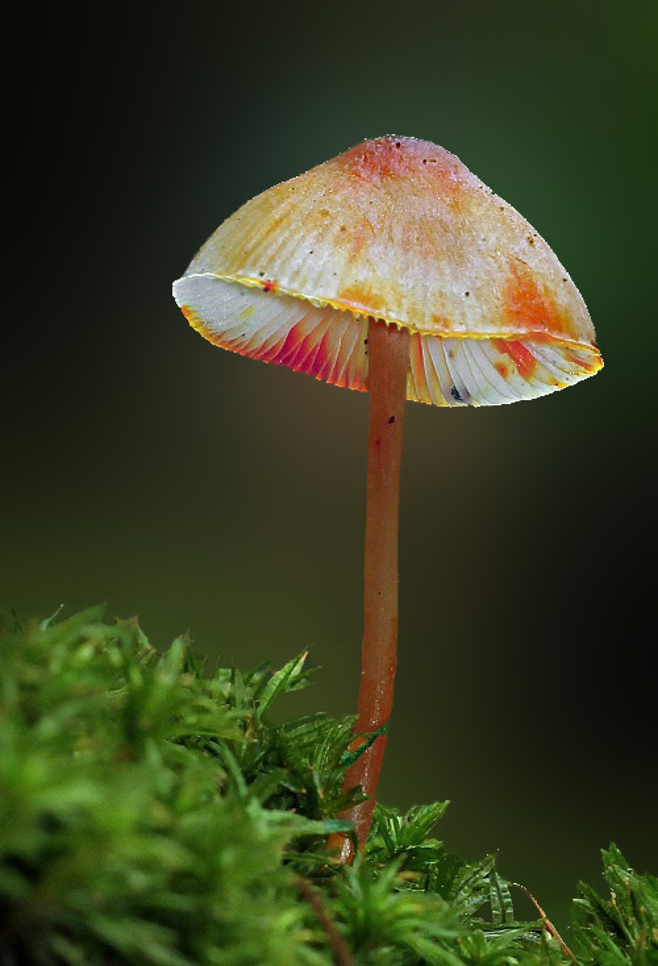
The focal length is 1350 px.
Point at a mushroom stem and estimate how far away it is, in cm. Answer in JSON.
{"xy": [380, 562], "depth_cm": 6.9}
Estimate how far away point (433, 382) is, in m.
0.090
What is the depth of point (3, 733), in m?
0.044
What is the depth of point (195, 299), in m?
0.081
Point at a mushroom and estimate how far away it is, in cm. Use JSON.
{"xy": [390, 332], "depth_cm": 7.2}
